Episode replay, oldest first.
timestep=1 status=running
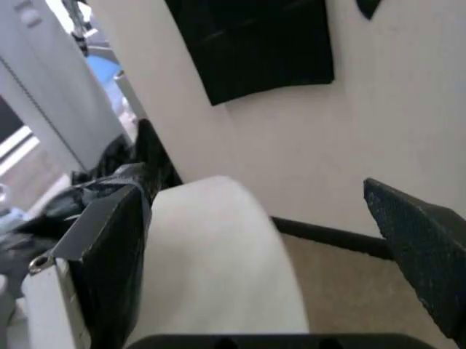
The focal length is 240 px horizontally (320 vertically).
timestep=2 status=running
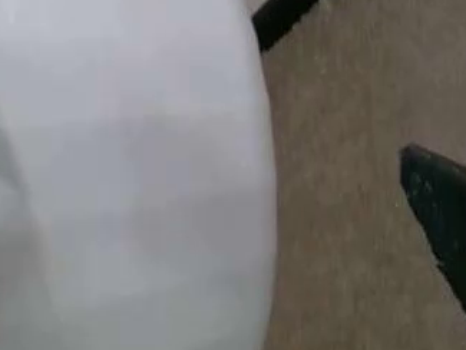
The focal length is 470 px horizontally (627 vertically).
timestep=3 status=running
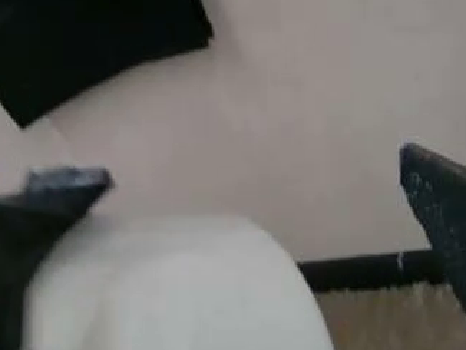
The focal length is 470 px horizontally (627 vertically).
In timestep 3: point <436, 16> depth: 48.3 centimetres
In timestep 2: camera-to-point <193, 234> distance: 15.1 centimetres
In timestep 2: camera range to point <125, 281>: 13.8 centimetres
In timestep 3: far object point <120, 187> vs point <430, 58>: Point <120, 187>
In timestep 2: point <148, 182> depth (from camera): 14.1 centimetres
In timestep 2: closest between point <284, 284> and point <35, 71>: Point <35, 71>
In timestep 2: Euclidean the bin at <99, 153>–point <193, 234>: 3.7 centimetres
